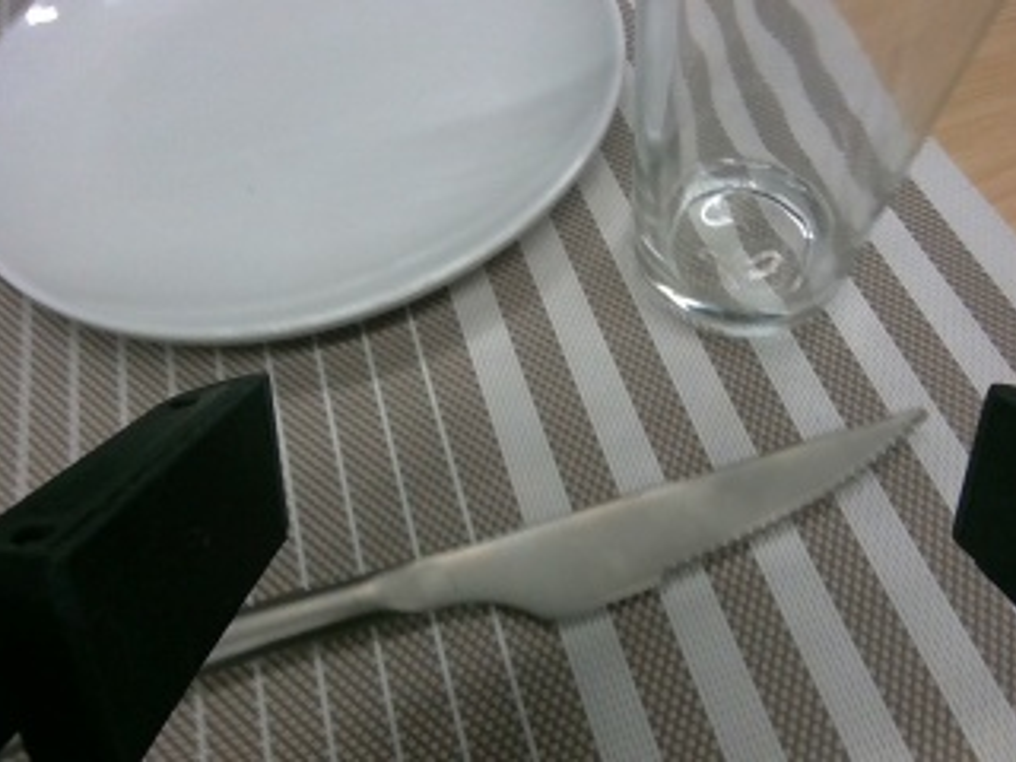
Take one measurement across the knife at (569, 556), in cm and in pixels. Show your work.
Actual size ≈ 2.1 cm
Edges: (558, 518), (587, 615)
Apparent size = √((587 - 558)² + (615 - 518)²) = 101 px
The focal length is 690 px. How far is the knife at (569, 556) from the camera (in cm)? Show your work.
Distance from the camera = focal length · actual size / apparent size = 690 · 2.1 / 101 = 14.3 cm
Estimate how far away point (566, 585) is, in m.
0.146
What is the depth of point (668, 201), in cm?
14.6
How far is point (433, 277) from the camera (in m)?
0.168
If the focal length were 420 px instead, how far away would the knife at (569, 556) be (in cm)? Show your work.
Distance from the camera = focal length · actual size / apparent size = 420 · 2.1 / 101 = 8.7 cm
